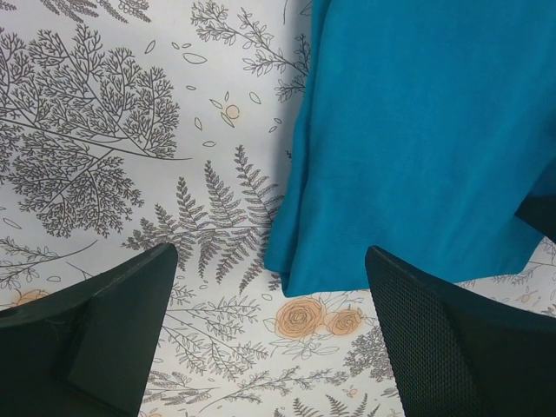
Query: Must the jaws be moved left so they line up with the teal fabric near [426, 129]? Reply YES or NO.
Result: NO
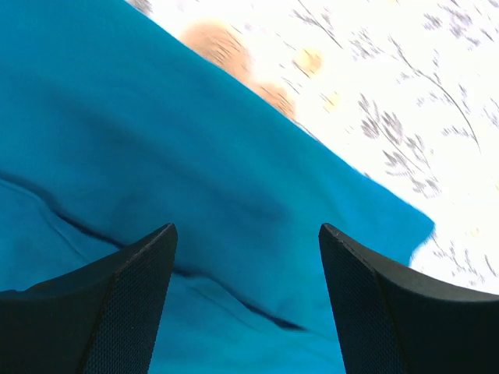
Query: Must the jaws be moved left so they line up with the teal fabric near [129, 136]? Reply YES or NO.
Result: YES
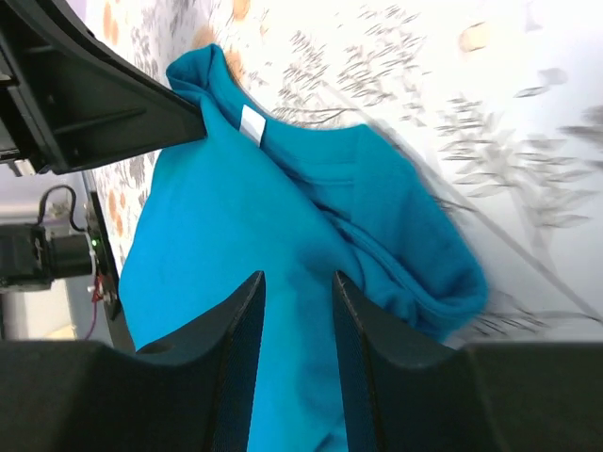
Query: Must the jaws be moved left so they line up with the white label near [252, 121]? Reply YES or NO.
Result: YES
